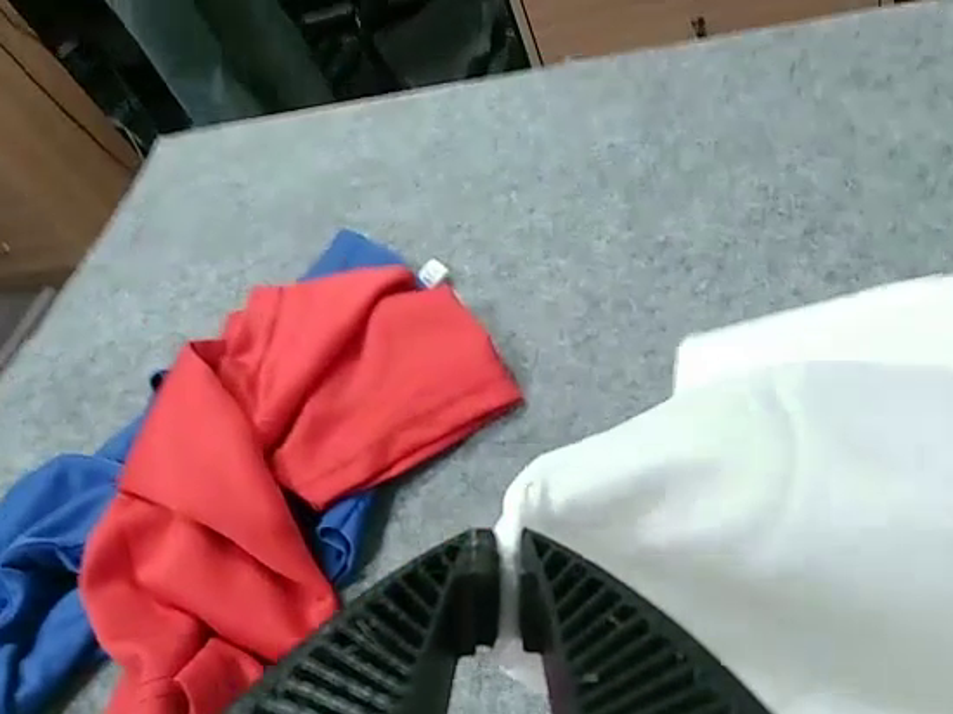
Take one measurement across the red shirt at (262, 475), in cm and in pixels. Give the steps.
Real size ≈ 19.4 cm
Edges: (106, 650), (430, 288)
Size in pixels = √((430 - 106)² + (650 - 288)²) = 486 px
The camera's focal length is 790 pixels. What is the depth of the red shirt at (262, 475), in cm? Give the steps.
Depth = focal length · real size / size in pixels = 790 · 19.4 / 486 = 31.5 cm
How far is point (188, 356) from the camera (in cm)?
33.8
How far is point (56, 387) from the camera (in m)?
0.448
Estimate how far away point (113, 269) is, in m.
0.494
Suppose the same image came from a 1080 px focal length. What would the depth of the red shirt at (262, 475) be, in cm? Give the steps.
Depth = focal length · real size / size in pixels = 1080 · 19.4 / 486 = 43.1 cm
